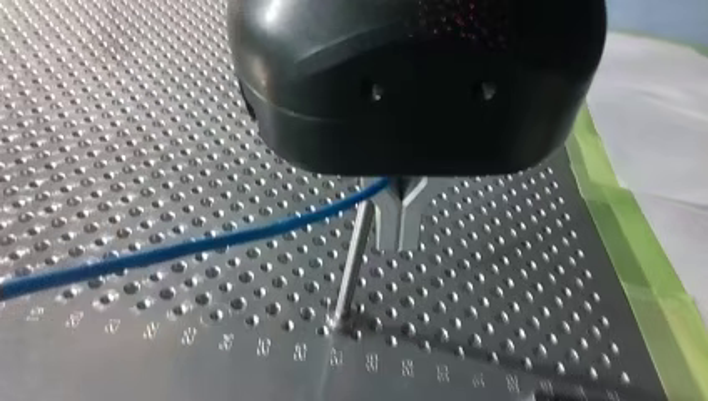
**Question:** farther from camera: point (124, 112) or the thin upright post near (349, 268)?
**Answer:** point (124, 112)

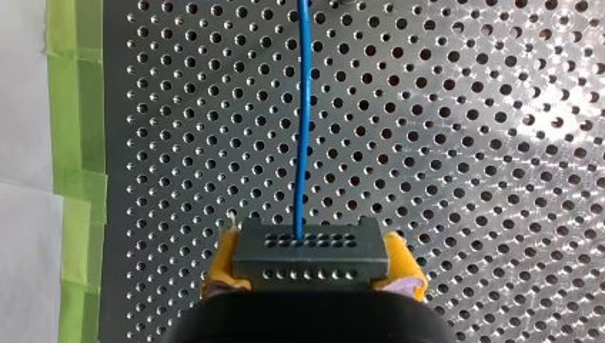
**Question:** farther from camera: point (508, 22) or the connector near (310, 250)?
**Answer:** point (508, 22)

